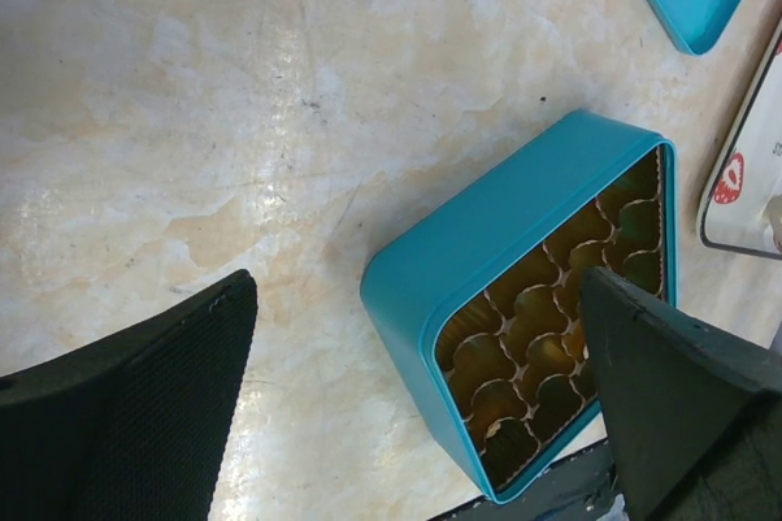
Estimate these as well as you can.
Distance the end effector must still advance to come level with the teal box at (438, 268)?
The teal box at (438, 268) is 6.7 cm ahead.

